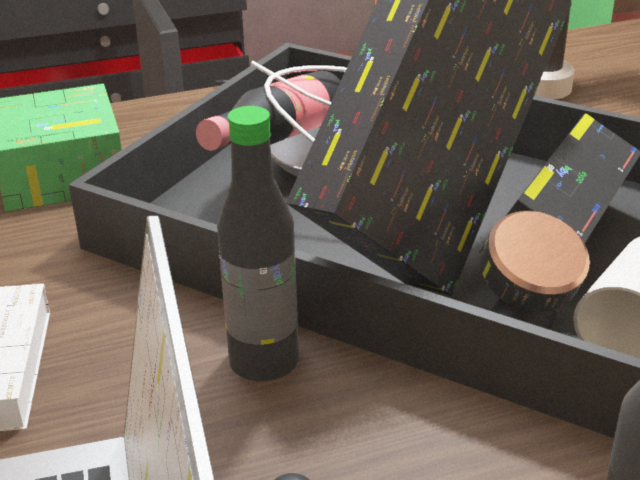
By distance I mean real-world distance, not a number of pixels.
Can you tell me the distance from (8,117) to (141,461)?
1.824ft

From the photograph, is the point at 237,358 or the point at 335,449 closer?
the point at 335,449

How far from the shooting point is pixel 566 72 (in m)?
1.236

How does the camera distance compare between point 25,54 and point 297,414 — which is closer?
point 297,414

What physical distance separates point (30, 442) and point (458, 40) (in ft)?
1.569

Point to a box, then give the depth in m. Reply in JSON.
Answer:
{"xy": [426, 130], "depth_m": 0.819}

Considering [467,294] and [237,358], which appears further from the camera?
[467,294]

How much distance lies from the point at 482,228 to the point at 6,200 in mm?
501

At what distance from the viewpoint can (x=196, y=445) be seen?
1.556ft

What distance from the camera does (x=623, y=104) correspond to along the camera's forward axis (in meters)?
1.236

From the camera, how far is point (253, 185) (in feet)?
2.380

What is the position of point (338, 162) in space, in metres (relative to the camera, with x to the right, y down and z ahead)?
(0.015, -0.062, 0.781)

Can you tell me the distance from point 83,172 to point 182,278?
0.675 feet

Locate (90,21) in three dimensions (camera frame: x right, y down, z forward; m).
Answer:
(-0.569, -0.542, 2.423)

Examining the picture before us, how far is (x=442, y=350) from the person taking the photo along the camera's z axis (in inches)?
31.47

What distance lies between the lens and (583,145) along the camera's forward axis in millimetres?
955

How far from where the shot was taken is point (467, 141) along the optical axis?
85.9cm

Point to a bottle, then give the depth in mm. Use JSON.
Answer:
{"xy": [286, 100], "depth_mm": 1006}

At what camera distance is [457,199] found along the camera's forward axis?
86.3 cm
